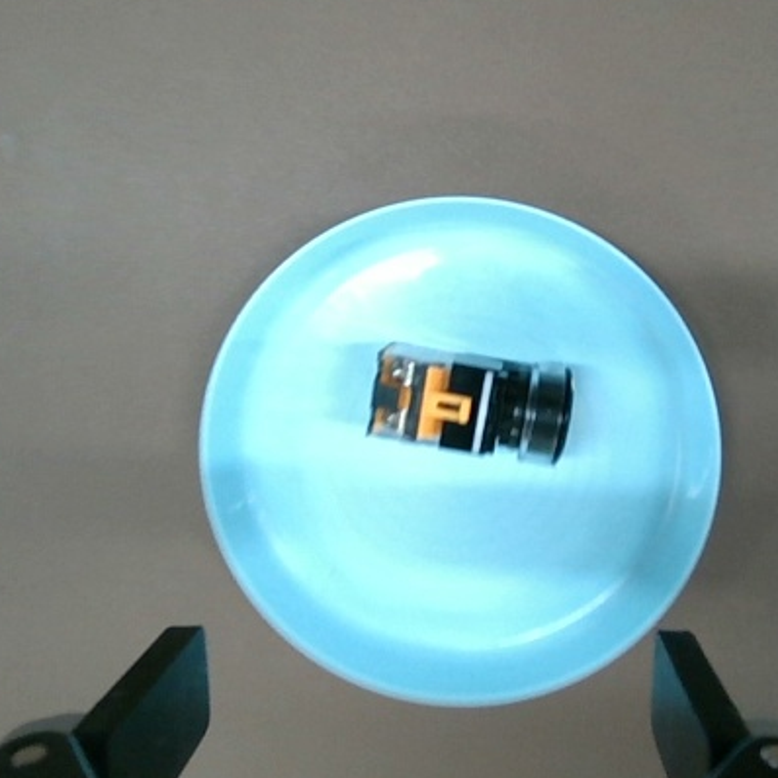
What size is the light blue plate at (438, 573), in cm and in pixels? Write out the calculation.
Physical size ≈ 18.6 cm
Edge pixels: (200, 451), (718, 451)
Size in pixels = 718 - 200 = 518 px
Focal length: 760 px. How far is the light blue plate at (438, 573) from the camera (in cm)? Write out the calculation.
Distance from the camera = focal length × physical size / size in pixels = 760 × 18.6 / 518 = 27.3 cm
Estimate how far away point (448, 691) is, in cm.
28.6
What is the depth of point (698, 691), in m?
0.125
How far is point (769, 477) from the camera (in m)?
0.285
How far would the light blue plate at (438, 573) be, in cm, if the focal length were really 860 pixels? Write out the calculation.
Distance from the camera = focal length × physical size / size in pixels = 860 × 18.6 / 518 = 30.9 cm
